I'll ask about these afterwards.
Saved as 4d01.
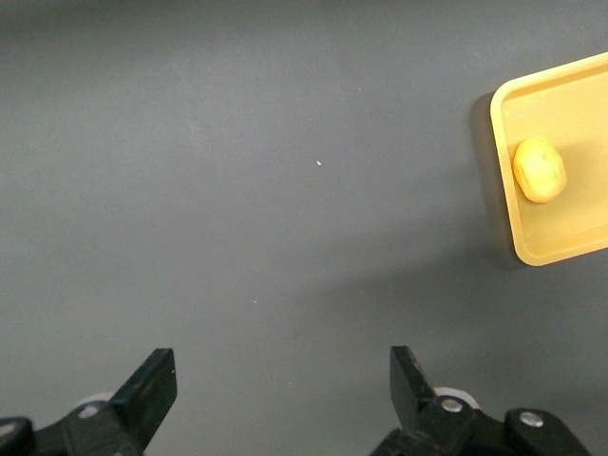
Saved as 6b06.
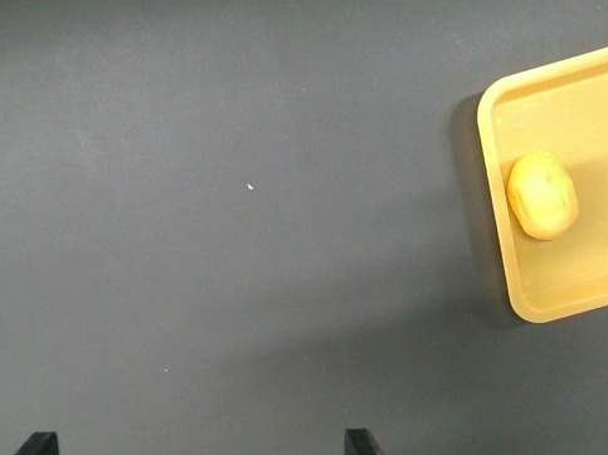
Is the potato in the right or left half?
Right
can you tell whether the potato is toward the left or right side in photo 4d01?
Right
